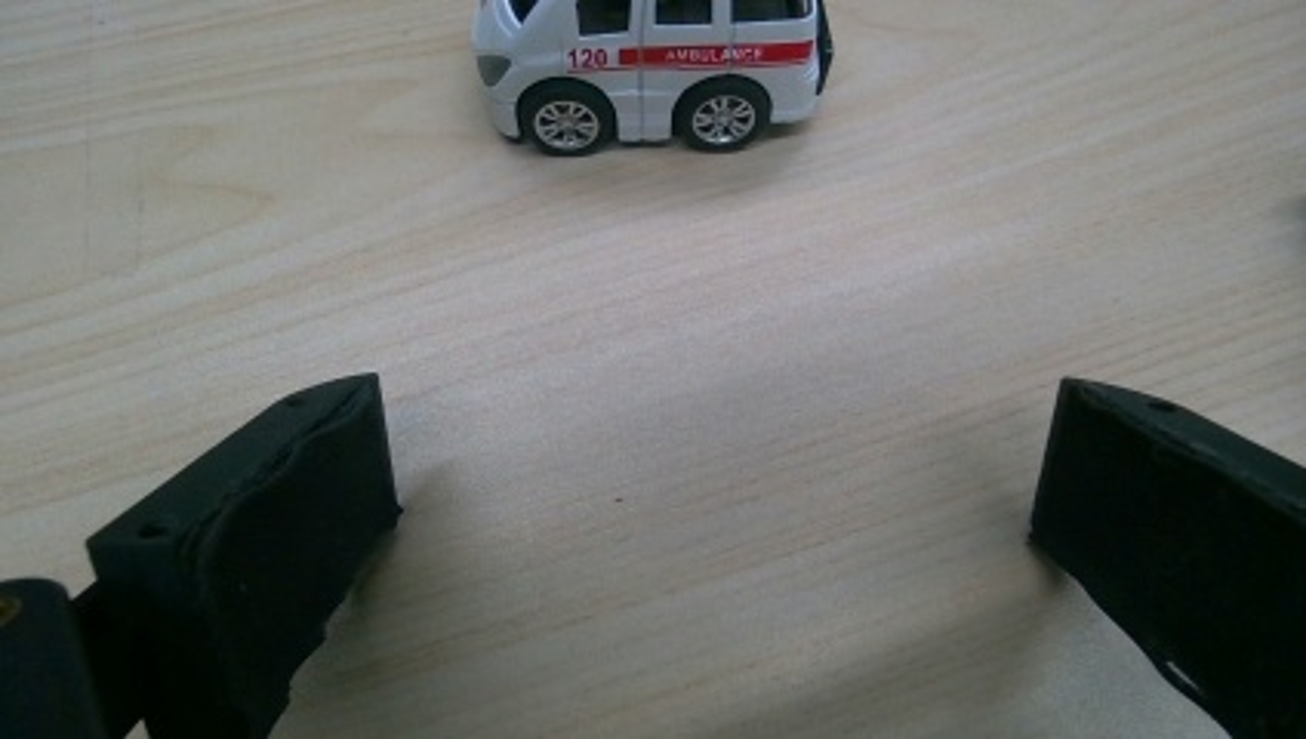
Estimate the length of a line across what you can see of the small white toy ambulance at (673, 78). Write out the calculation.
Actual span ≈ 5.9 cm
Opposite edges: (482, 78), (823, 78)
Span in pixels = 823 - 482 = 341 px
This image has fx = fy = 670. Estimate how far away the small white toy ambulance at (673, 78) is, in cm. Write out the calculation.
Depth = focal length * actual span / span in pixels = 670 * 5.9 / 341 = 11.6 cm
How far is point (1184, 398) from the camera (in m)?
0.104
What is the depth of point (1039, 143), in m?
0.128
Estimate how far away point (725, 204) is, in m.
0.121
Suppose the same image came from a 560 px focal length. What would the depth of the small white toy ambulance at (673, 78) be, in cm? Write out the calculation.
Depth = focal length * actual span / span in pixels = 560 * 5.9 / 341 = 9.7 cm
